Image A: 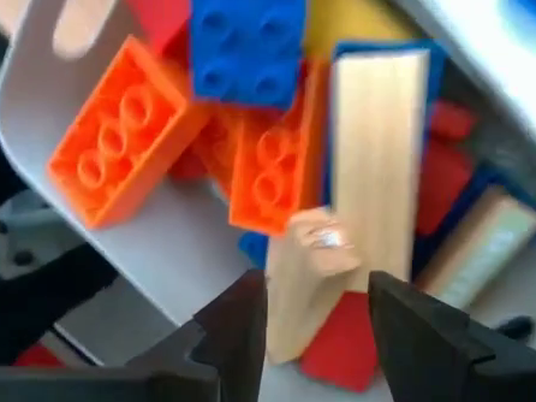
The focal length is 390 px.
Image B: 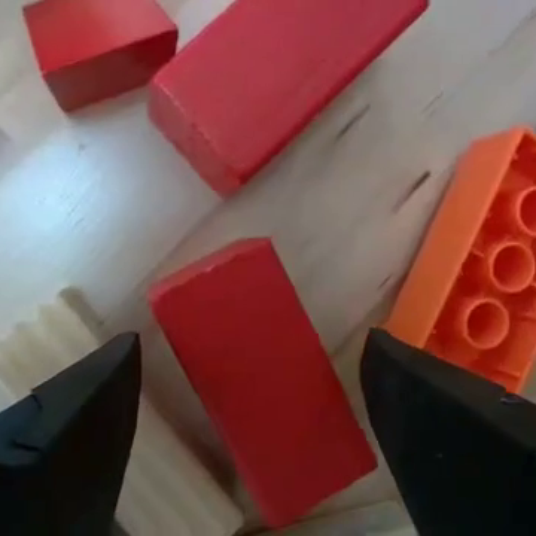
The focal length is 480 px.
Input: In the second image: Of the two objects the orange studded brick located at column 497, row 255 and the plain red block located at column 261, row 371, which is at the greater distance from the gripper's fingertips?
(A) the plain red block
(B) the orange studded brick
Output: (B) the orange studded brick
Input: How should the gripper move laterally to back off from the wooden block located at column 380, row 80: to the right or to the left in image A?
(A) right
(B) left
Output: (B) left
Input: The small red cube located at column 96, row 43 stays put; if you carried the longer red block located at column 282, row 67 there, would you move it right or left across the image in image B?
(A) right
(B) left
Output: (B) left
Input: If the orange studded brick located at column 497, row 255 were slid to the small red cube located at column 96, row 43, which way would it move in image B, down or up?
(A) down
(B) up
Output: (B) up
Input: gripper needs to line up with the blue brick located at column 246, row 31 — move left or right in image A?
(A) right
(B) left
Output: (B) left
